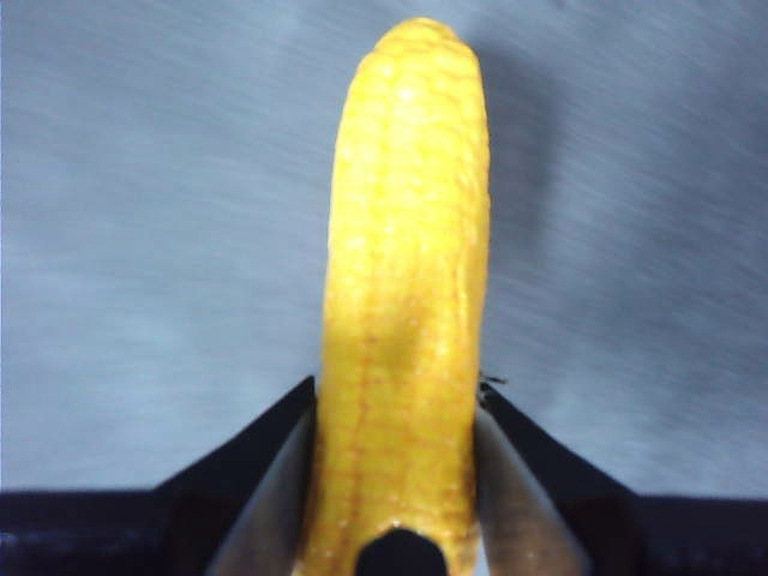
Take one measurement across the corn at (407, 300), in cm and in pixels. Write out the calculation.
Real span: about 3.1 cm
Edge pixels: (326, 293), (482, 308)
Span in pixels = sqrt((482 - 326)^2 + (308 - 293)^2) = 157 px
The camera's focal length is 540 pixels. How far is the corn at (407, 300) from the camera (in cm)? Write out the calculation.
Distance = focal length * real span / span in pixels = 540 * 3.1 / 157 = 10.7 cm
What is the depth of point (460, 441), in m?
0.102
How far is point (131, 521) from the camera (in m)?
0.055
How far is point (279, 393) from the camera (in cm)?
17.0
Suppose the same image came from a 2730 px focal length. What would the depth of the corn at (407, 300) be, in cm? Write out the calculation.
Distance = focal length * real span / span in pixels = 2730 * 3.1 / 157 = 53.9 cm
